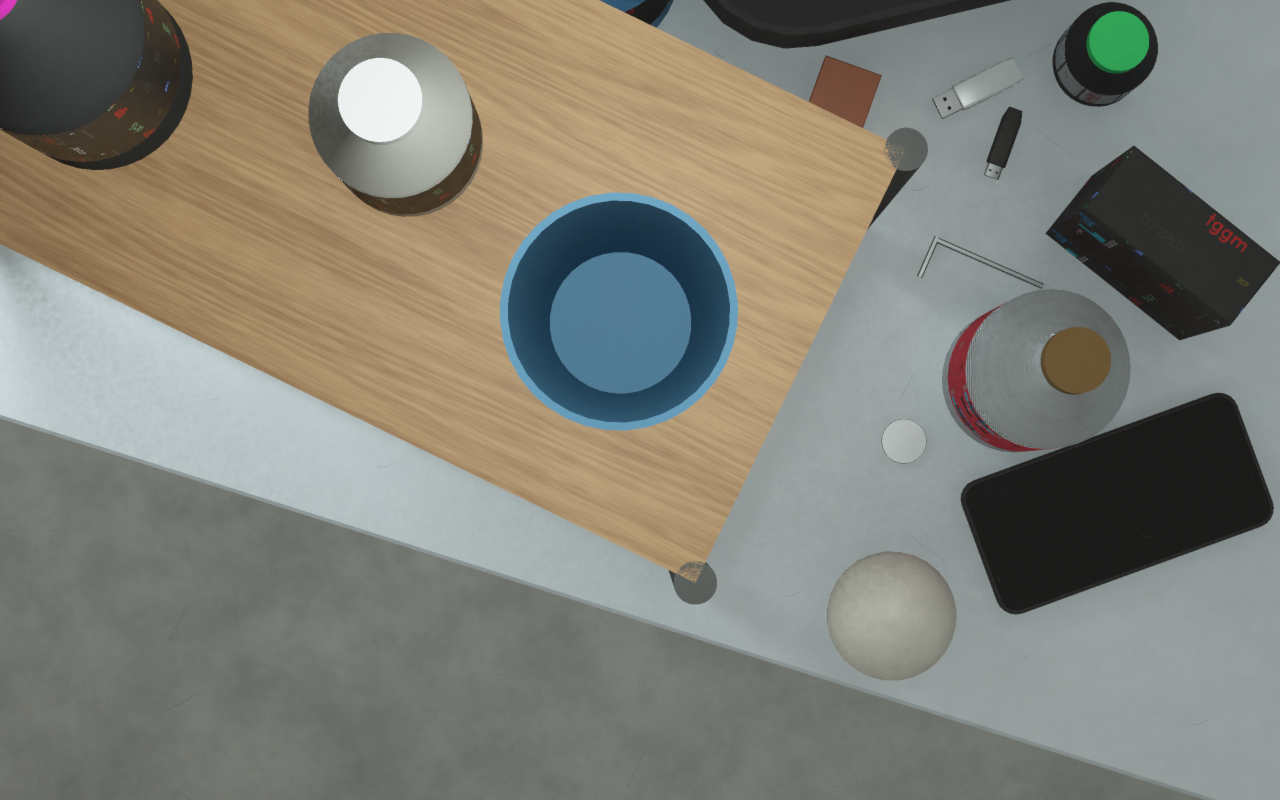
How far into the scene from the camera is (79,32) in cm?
134.1

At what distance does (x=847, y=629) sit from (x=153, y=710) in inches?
35.83

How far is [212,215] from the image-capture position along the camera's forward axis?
1.55 meters

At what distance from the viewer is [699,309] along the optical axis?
1.53 meters

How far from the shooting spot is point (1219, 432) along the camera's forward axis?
2.04 m

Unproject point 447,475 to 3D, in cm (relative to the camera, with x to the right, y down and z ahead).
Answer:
(-10.1, 4.0, 204.8)

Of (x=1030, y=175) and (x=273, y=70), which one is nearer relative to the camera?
(x=273, y=70)

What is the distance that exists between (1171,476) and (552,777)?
839 mm

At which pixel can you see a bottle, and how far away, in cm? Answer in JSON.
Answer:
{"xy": [1105, 54], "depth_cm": 195.6}

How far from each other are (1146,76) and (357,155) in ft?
2.21

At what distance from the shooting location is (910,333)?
6.725 ft

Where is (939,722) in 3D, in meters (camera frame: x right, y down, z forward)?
(0.213, 0.229, 2.772)

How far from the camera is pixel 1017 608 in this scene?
6.686 ft

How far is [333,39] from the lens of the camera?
61.28 inches

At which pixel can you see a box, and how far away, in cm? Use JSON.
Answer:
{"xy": [1162, 246], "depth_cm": 187.0}

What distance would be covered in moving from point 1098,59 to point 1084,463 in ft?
0.72

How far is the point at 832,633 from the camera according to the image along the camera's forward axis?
2004 mm

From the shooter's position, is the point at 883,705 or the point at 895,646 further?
the point at 883,705
